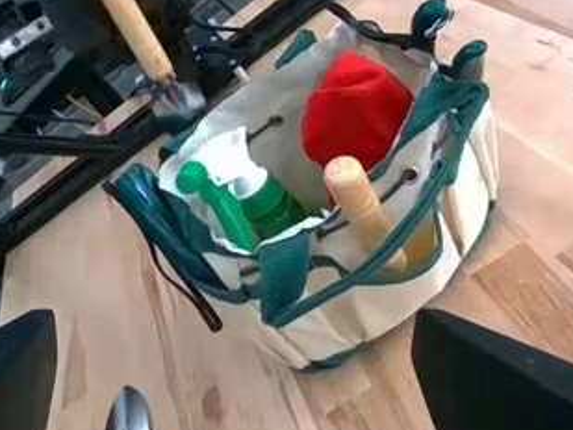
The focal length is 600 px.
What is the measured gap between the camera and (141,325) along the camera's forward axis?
540 millimetres

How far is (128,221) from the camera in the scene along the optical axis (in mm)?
679

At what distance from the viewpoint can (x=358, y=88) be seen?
0.320 meters

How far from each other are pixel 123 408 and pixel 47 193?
1.478 feet

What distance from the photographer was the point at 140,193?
1.197 ft

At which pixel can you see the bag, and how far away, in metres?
(371, 306), 0.347 metres

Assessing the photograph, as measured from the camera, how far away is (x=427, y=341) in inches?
4.18

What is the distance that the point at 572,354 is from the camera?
1.112 ft

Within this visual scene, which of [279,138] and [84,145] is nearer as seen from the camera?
[279,138]

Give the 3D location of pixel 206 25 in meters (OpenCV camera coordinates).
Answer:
(-0.112, -0.264, 0.830)

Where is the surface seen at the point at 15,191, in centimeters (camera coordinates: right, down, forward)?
(-42.9, -3.8, 89.8)

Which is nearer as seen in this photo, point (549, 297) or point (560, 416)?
point (560, 416)

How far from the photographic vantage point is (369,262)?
0.925 ft

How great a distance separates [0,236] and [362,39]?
0.631 meters

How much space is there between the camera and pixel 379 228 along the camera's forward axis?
0.282 meters

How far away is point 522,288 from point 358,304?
0.105m

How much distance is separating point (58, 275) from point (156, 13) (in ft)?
1.391

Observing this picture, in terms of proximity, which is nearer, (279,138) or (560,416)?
(560,416)
